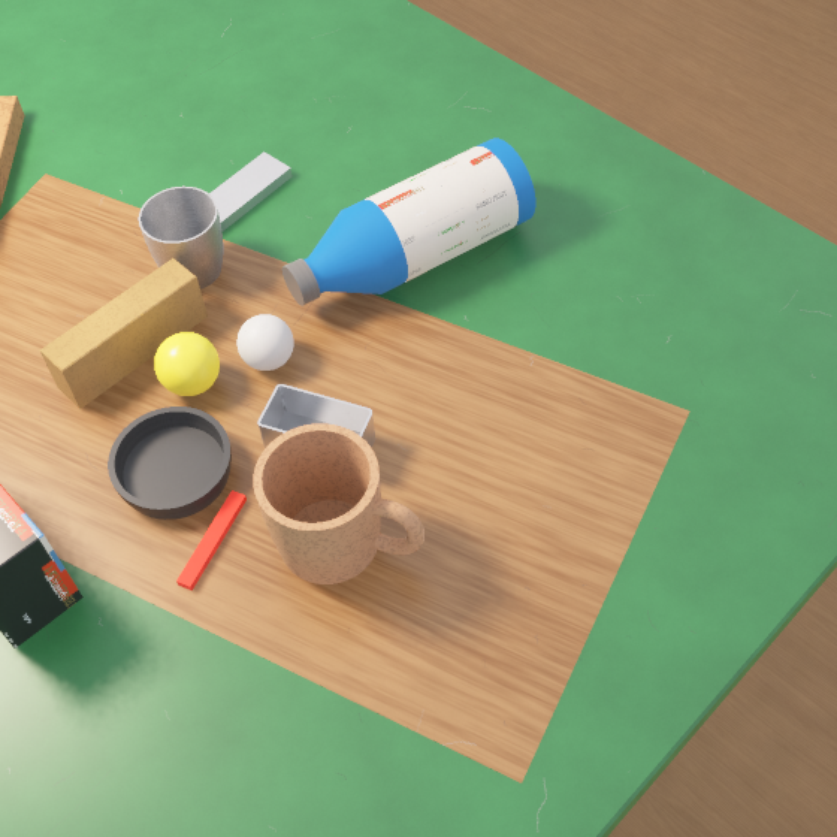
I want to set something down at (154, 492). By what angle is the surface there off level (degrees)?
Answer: 0°.
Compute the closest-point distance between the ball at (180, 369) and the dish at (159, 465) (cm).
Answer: 1.1 cm.
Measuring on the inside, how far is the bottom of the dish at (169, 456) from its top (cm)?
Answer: 1.4 cm.
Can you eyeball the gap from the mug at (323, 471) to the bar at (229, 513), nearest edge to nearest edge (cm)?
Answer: 2.9 cm.
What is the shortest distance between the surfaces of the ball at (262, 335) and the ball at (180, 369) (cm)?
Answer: 1.4 cm.
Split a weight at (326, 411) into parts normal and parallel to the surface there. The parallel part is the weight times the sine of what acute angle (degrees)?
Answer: 90°.
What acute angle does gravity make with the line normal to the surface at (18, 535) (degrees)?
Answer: 0°.
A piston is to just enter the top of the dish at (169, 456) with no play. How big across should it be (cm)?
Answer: 6.9 cm.
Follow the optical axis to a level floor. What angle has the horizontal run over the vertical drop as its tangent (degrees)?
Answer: 35°.
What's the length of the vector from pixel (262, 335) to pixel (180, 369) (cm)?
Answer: 5.8 cm.
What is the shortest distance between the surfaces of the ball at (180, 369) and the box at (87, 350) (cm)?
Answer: 1.7 cm.
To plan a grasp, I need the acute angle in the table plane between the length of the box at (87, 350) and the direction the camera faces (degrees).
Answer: 47°.
